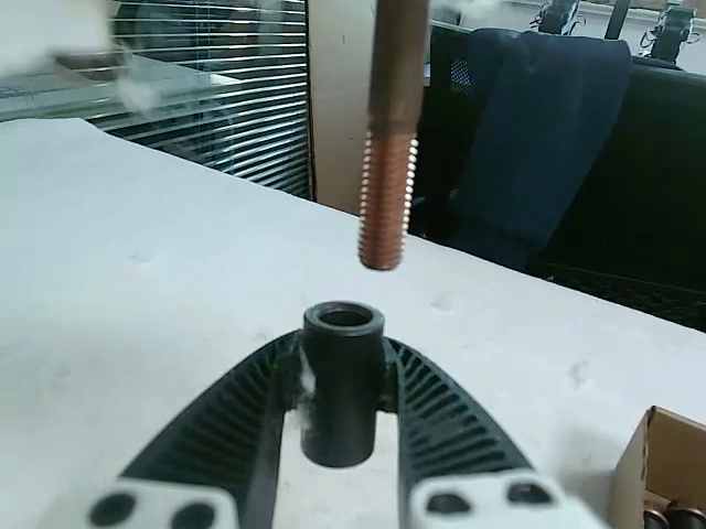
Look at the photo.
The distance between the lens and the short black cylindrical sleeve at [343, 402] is 121 millimetres.
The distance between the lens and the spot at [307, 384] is 122 millimetres.
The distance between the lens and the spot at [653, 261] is 618 millimetres.
